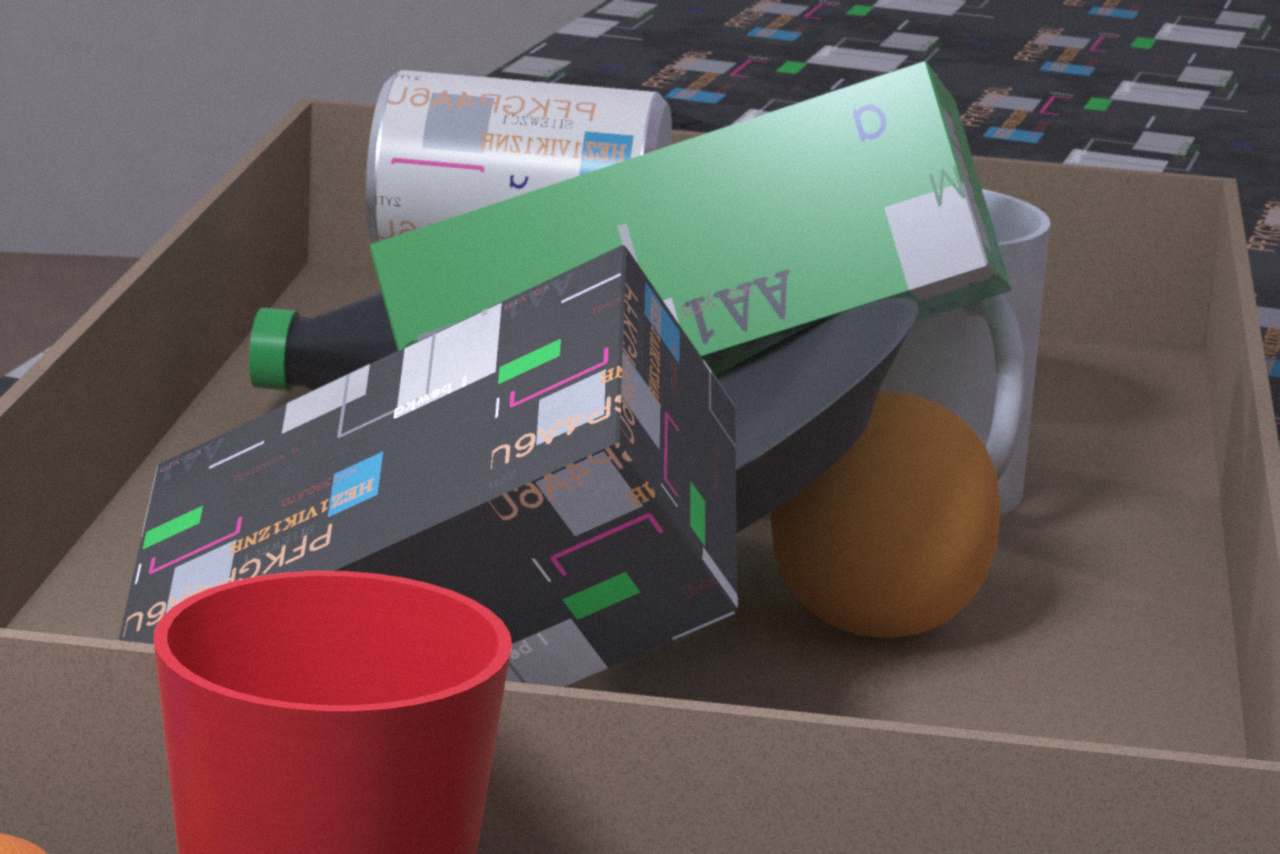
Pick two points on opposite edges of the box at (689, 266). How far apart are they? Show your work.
Real span: about 7.9 cm
Edges: (653, 151), (722, 371)
Span in the image = sqrt((722 - 653)^2 + (371 - 151)^2) = 231 px
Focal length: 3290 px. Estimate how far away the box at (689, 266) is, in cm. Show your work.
Distance = focal length * real span / span in the image = 3290 * 7.9 / 231 = 112.5 cm
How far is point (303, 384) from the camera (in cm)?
121.7
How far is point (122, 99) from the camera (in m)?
3.50
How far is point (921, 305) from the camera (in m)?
1.10
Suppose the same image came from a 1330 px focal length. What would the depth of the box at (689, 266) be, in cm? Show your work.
Distance = focal length * real span / span in the image = 1330 * 7.9 / 231 = 45.5 cm
